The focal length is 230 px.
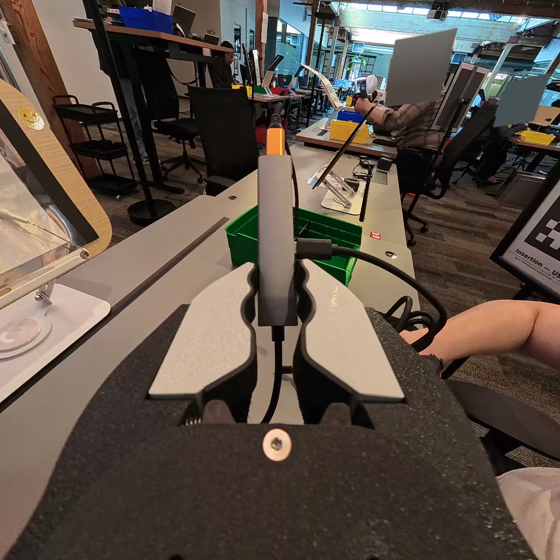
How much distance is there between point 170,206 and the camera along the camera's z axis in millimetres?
2123

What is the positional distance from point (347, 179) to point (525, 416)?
1.047m

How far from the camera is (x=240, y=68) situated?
3695 mm

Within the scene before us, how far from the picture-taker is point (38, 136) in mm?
315

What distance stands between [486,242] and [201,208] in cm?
282.8

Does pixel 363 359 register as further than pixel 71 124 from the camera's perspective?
No

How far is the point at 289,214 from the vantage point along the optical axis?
136 mm

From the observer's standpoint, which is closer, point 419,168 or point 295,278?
point 295,278

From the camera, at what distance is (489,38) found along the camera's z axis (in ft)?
15.749

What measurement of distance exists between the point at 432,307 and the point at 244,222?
1.498 m

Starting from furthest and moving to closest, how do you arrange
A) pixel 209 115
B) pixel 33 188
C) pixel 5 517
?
pixel 209 115 → pixel 33 188 → pixel 5 517

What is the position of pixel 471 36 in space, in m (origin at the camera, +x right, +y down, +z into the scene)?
(3.964, -5.052, 4.871)

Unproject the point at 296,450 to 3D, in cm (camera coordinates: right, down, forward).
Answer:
(0.3, 3.5, 4.9)

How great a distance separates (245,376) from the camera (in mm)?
70

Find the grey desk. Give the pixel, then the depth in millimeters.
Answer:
[157, 260], 573 millimeters

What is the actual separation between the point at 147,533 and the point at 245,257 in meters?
0.530

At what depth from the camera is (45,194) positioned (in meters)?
0.321

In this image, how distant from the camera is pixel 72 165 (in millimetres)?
351
